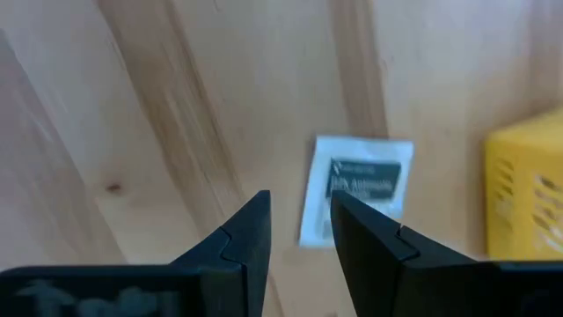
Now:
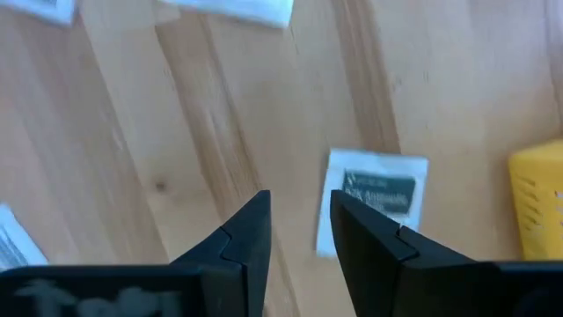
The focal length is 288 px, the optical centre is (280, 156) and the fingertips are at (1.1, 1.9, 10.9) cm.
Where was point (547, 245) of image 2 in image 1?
[515, 225]
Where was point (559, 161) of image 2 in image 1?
[543, 146]
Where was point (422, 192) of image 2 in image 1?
[406, 177]
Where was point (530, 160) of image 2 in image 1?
[510, 142]
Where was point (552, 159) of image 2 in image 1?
[535, 142]
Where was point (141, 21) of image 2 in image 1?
out of view
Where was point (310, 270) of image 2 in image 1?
[291, 263]
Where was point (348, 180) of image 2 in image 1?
[335, 168]
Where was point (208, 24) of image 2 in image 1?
out of view
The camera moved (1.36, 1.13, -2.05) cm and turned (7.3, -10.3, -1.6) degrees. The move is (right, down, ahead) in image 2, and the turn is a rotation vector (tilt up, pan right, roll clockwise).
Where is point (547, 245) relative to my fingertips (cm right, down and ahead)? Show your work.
In image 1: (515, 225)
Lens distortion: small
With the camera's turn undone = (515, 225) rotated by (-7.3, 10.3, 1.6) degrees = (629, 293)
Parallax in x = 629 - 547 = 82 px
Pixels from centre = 629 - 280 = 349 px
Depth = (focal length * move right - pixels from centre * move ahead) / parallax = (288 * 1.36 - 349 * (-2.05)) / 82 = (391.68 - (-715.45)) / 82 = 1107.13 / 82 = 13.5 cm
Right of the camera ≈ 12.7 cm
Down from the camera ≈ 4.2 cm
From the fingertips = (right, down, depth) - fingertips = (12.7, 4.2, 13.5) - (1.1, 1.9, 10.9) = (11.6, 2.3, 2.6) cm
Between the fingers? no
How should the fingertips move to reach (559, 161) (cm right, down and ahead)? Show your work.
In image 1: (543, 146)
Lens distortion: small
With the camera's turn undone = (543, 146) rotated by (-7.3, 10.3, 1.6) degrees = (660, 195)
Parallax in x = 660 - 559 = 101 px
Pixels from centre = 660 - 280 = 380 px
Depth = (focal length * move right - pixels from centre * move ahead) / parallax = (288 * 1.36 - 380 * (-2.05)) / 101 = (391.68 - (-779)) / 101 = 1170.68 / 101 = 11.6 cm
Right of the camera ≈ 11.4 cm
Down from the camera ≈ 0.2 cm
From the fingertips = (right, down, depth) - fingertips = (11.4, 0.2, 11.6) - (1.1, 1.9, 10.9) = (10.3, -1.7, 0.7) cm
Between the fingers? no
